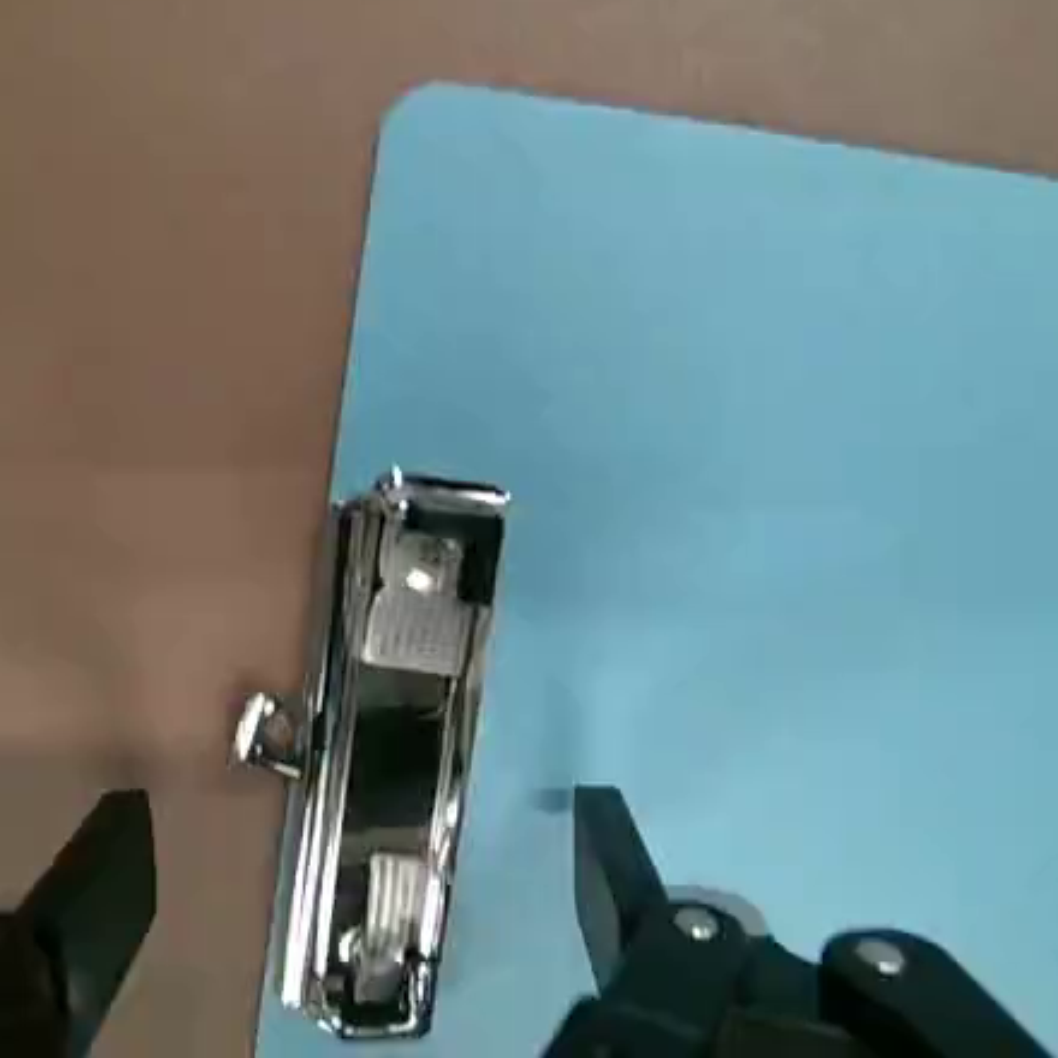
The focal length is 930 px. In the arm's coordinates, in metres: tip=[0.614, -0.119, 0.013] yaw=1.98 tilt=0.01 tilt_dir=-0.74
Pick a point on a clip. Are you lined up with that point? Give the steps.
Clip: pixel (397, 746)
Spot straight below the gripper: (371, 806)
Error right in the image ≈ 0.004 m
Error up in the image ≈ 0.010 m
Image right, in the arm's axes = (cos(yaw), sin(yaw)) = (cos(1.98), sin(1.98)) = (-0.398, 0.917)
Image up, in the arm's axes = (-sin(yaw), cos(yaw)) = (-0.917, -0.398)
Move = error right × image right + error up × image up = 0.004 × (-0.398, 0.917) + 0.010 × (-0.917, -0.398) = (-0.011, 0.000) m
Target = tip + move = (0.614, -0.119) + (-0.011, 0.000) = (0.603, -0.119) m
Distance to move = √((-0.011)² + 0.000²) = 0.011 m
Lined up (within 0.02 m)? 0.011 < 0.02, so yes
